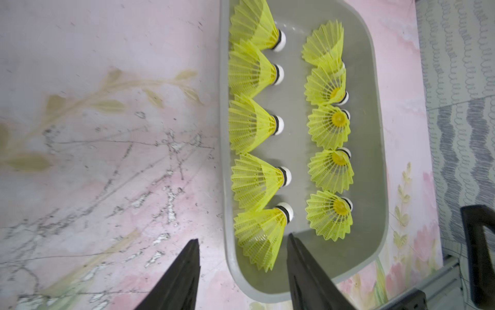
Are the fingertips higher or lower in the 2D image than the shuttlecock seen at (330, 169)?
lower
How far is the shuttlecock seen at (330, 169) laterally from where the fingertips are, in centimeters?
right 13.6 centimeters
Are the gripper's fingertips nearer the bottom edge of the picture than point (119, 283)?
no
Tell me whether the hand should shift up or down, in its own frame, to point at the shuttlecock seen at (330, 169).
down
